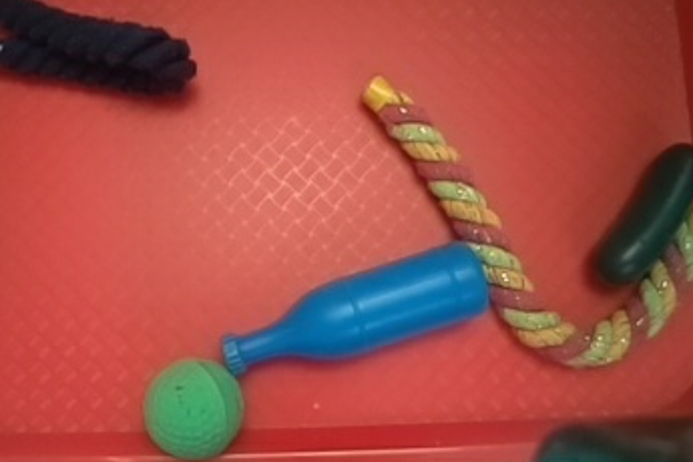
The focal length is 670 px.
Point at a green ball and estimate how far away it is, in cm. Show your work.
Location: (193, 408)
Edge pixels: (194, 360), (194, 460)
Size in the image = 460 - 360 = 100 px
Physical size ~ 3.9 cm
Depth = focal length * physical size / size in the image = 670 * 3.9 / 100 = 26.1 cm
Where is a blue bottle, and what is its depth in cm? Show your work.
Location: (362, 312)
Edge pixels: (223, 358), (483, 274)
Size in the image = sqrt((483 - 223)**2 + (358 - 274)**2) = 273 px
Physical size ~ 11.0 cm
Depth = focal length * physical size / size in the image = 670 * 11.0 / 273 = 27.0 cm
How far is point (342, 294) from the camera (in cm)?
26.5
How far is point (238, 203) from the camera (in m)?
0.294
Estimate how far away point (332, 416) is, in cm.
28.7
